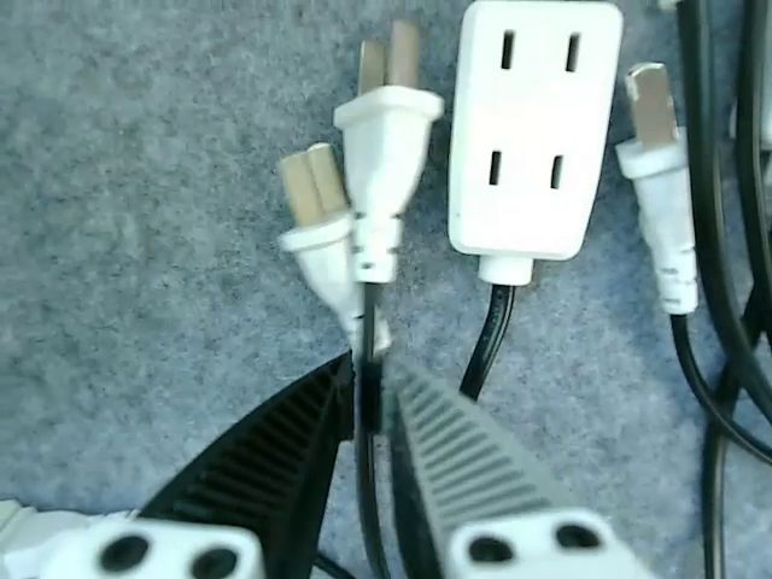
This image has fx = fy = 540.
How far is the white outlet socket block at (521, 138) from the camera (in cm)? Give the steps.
Physical size: about 2.9 cm
Endpoints: (452, 132), (603, 147)
Size in pixels = sqrt((603 - 452)^2 + (147 - 132)^2) = 152 px
Distance from the camera = focal length * physical size / size in pixels = 540 * 2.9 / 152 = 10.3 cm
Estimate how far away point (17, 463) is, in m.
0.164
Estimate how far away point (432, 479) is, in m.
0.090
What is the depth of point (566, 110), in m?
0.101
